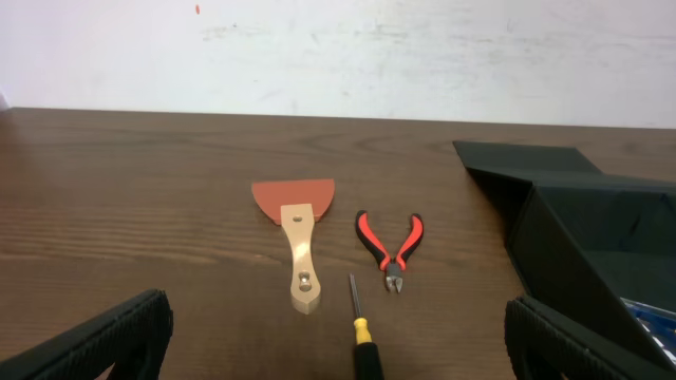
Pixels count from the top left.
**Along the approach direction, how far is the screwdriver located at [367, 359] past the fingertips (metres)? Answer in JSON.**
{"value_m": 0.092}

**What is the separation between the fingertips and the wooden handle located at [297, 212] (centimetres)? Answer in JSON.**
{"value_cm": 27.5}

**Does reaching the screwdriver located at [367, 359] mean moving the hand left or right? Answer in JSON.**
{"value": "right"}

